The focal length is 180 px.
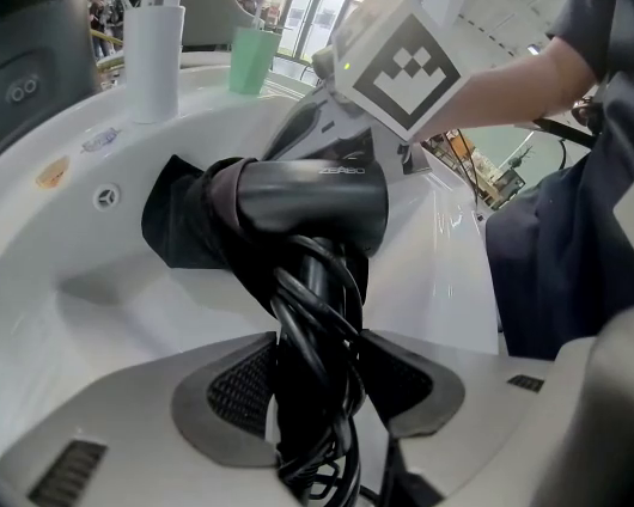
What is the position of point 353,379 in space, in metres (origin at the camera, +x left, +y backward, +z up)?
(-0.023, -0.099, -0.079)

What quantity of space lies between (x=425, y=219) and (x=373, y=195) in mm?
161

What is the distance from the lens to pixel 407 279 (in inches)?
7.16

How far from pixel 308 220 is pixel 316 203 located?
1.1cm

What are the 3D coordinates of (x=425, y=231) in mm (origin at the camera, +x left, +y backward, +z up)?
(-133, -202, 26)

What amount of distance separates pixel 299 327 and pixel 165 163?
0.207m

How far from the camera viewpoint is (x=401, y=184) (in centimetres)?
26.5

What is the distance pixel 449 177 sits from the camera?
0.809ft

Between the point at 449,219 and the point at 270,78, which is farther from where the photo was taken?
the point at 270,78

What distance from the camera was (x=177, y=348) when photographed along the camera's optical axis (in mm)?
156

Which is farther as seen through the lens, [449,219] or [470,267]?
[449,219]

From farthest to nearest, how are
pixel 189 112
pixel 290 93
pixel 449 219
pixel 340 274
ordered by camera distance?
pixel 290 93 > pixel 449 219 > pixel 189 112 > pixel 340 274

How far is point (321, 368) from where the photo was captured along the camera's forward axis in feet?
0.304

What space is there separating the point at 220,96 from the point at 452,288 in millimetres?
352

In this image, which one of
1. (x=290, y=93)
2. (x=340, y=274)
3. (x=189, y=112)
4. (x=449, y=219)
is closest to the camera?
(x=340, y=274)

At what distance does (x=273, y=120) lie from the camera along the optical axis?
0.250 metres

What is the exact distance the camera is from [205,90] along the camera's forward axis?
17.0 cm

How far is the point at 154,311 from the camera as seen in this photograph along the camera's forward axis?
0.164 meters

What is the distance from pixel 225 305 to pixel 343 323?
0.537 ft

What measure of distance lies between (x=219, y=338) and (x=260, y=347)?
13.7 cm

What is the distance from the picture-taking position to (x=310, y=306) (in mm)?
98

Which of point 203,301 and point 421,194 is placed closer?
point 203,301

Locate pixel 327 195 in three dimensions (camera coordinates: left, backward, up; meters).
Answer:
(-0.006, -0.100, 0.033)
